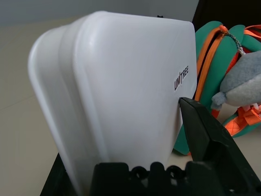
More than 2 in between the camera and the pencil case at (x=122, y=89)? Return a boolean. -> True
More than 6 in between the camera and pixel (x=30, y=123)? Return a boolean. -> True
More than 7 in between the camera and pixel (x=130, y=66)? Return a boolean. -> False
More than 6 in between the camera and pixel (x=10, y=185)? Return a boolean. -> True
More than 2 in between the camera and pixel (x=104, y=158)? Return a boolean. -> True
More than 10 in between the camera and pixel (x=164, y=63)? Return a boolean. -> False
